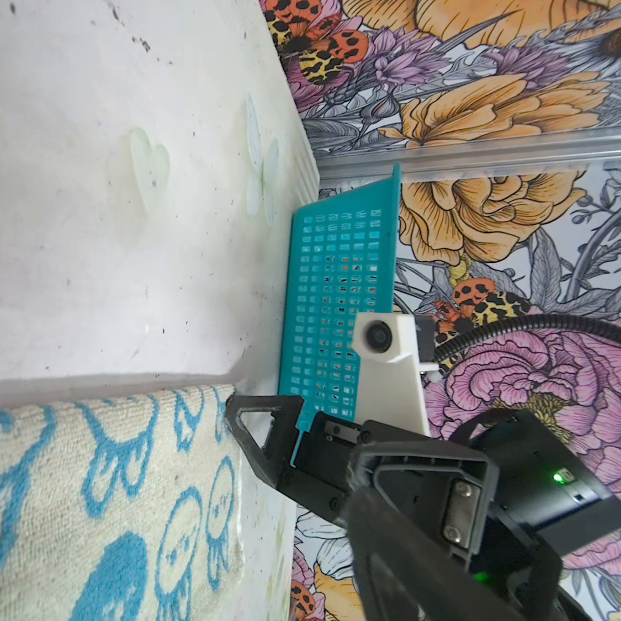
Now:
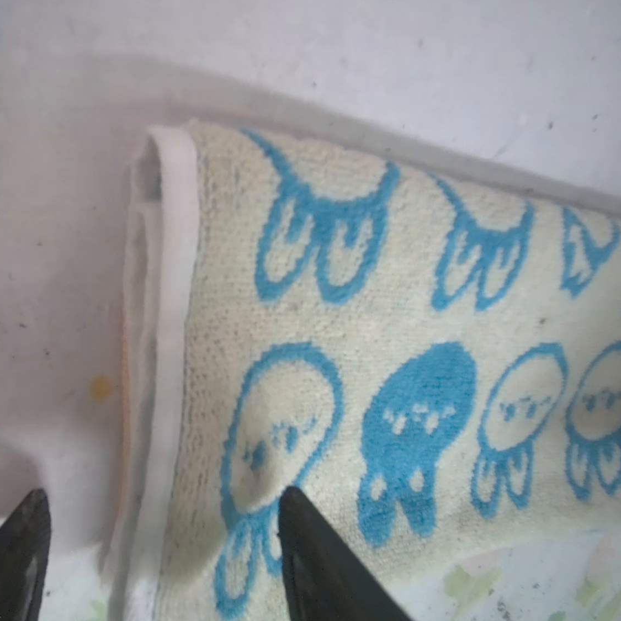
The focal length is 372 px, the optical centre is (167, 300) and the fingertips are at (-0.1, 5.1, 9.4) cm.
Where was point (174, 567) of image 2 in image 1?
out of view
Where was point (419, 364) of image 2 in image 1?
[99, 572]
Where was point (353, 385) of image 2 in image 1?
out of view
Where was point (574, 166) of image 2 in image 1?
[181, 356]
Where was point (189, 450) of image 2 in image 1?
out of view
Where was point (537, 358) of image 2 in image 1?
[182, 505]
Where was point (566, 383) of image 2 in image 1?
[201, 509]
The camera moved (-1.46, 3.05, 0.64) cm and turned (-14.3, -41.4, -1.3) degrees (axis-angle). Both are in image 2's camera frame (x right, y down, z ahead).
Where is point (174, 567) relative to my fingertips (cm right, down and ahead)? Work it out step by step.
Match in image 1: out of view, so can't triangulate
Depth ≈ 9.5 cm
Right of the camera ≈ 0.2 cm
Down from the camera ≈ 6.4 cm
Offset = (right, down, depth) − fingertips = (0.2, 6.4, 9.5) − (-0.1, 5.1, 9.4) = (0.3, 1.3, 0.1) cm
Would the fingertips close on that exact spot? maybe
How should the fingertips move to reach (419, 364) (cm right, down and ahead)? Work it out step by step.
Match in image 1: (99, 572)
Lens distortion: small, but non-square pixels can throw off triangulation
Depth ≈ 11.2 cm
Right of the camera = (x − centre x) × depth / focal length = (419 − 167) × 11.2 / 372 = 7.6 cm
Down from the camera = (y − centre y) × depth / focal length = (364 − 300) × 11.2 / 372 = 1.9 cm
Offset = (right, down, depth) − fingertips = (7.6, 1.9, 11.2) − (-0.1, 5.1, 9.4) = (7.7, -3.2, 1.8) cm
Would the fingertips close on that exact spot? no
